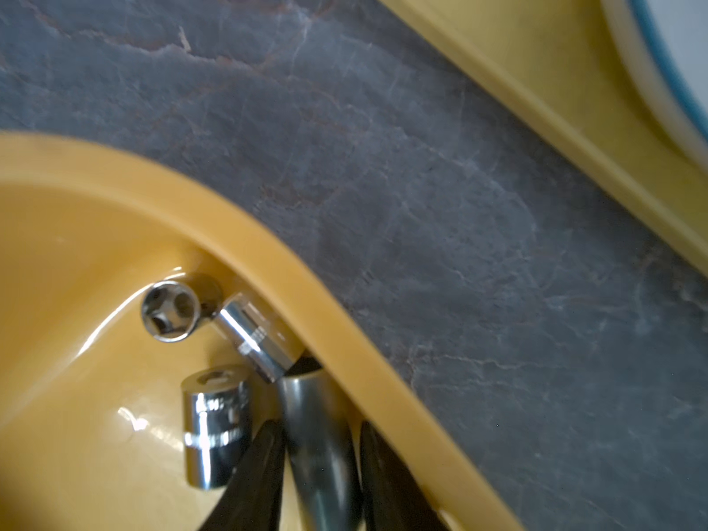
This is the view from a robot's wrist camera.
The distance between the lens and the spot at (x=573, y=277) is 114 mm.
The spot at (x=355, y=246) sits 102 mm from the camera.
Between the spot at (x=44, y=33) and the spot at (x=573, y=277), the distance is 194 mm.
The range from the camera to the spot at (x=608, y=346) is 117 mm.
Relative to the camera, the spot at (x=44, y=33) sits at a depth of 85 mm.
